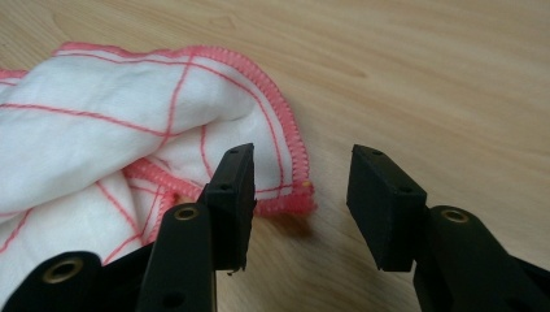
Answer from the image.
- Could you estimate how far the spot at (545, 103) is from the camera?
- 5.3in
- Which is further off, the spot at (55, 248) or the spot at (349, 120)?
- the spot at (349, 120)
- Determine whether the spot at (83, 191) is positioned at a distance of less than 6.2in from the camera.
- yes
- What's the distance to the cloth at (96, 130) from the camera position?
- 3.9in
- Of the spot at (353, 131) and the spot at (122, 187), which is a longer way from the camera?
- the spot at (353, 131)
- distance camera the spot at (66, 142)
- 3.9in
